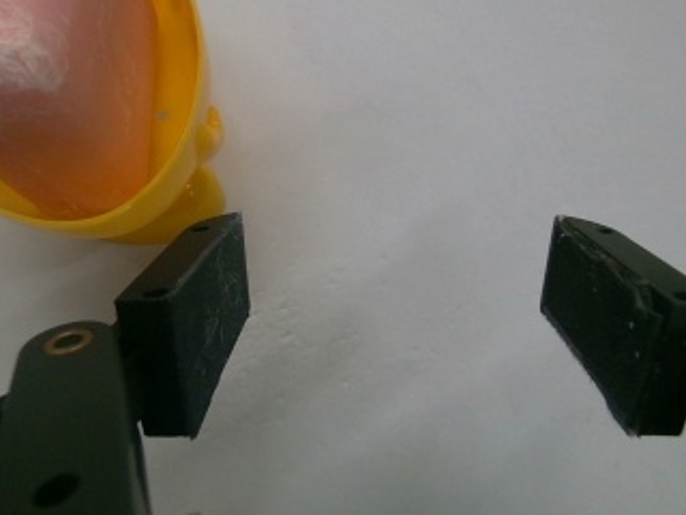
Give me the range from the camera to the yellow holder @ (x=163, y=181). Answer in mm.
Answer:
approx. 108 millimetres
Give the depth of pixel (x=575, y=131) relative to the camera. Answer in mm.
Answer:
approx. 190 millimetres
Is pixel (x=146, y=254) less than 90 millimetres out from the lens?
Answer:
no
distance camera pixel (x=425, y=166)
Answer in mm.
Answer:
approx. 177 millimetres
